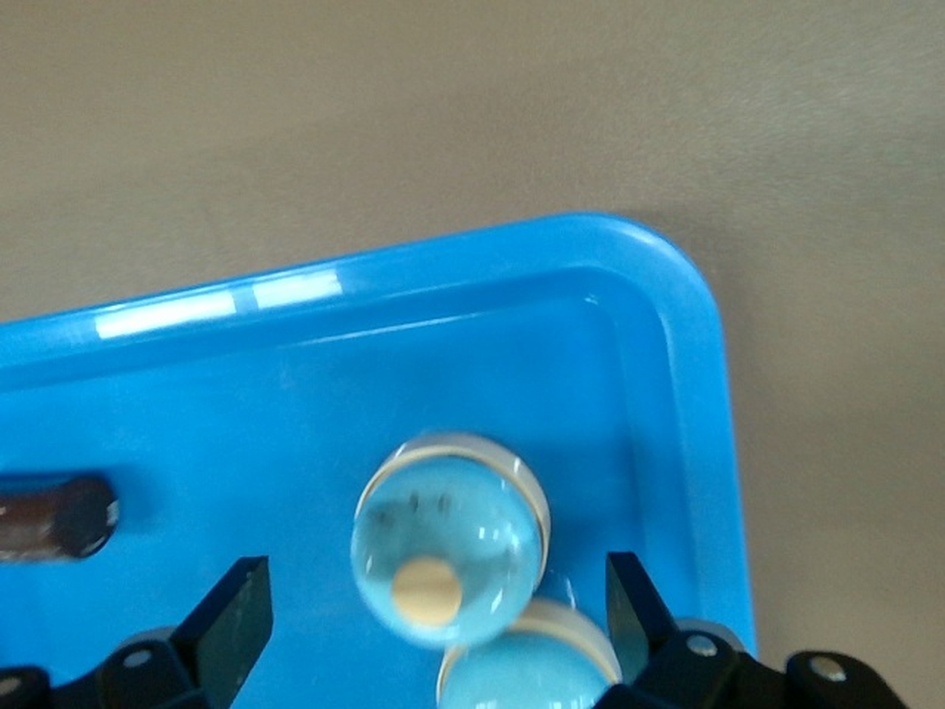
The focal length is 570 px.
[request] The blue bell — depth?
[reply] 16.1 centimeters
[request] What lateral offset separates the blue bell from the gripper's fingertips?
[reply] 0.4 centimeters right
